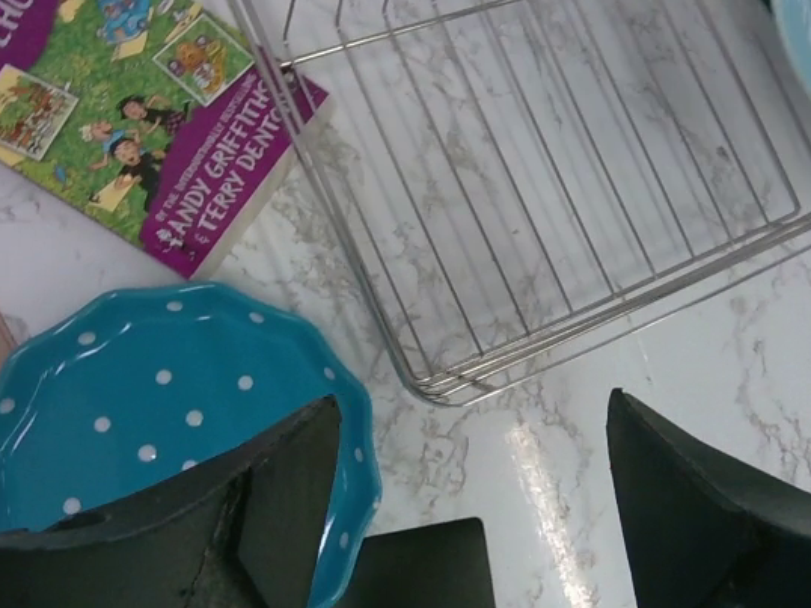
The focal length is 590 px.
the blue plate at (159, 379) L/R of the fingertips - left
the colourful book at (131, 104) forward separation from the jaw tips along the tool axis - 21.0 cm
the blue plate at (159, 379) depth - 30.9 cm
